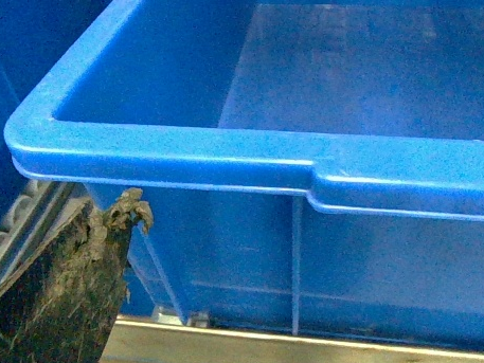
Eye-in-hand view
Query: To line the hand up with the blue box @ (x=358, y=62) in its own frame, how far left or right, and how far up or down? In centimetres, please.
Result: right: 8.4 / down: 11.4
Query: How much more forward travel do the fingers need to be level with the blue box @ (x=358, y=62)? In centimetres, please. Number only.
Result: 38.1
